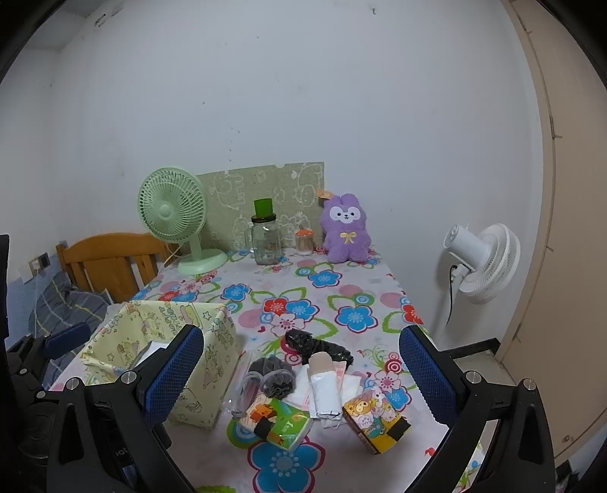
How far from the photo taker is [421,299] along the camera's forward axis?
0.883 metres

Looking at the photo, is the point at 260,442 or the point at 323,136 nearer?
the point at 260,442

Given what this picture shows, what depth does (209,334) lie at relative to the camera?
26.6cm

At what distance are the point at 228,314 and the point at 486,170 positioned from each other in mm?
1001

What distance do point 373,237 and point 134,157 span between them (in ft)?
3.172

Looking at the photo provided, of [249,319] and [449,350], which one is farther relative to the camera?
[449,350]

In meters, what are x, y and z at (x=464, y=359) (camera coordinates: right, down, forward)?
(0.959, 0.585, 1.033)

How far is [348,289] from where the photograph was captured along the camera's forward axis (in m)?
0.526

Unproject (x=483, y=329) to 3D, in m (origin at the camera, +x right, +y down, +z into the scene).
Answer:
(1.013, 0.390, 0.966)

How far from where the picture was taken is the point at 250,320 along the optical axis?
17.47 inches

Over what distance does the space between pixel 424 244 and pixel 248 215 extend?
2.130ft

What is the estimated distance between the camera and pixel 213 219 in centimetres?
78.4

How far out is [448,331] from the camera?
3.162 feet

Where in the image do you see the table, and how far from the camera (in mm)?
(342, 288), 532 mm

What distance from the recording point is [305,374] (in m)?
0.289

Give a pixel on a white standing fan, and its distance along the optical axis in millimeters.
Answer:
[482,261], 591 millimeters

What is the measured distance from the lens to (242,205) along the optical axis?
765 mm

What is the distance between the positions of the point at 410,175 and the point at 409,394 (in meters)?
0.686

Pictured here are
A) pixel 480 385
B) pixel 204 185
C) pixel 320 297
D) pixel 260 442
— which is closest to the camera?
pixel 480 385

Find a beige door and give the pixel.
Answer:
[562, 227]
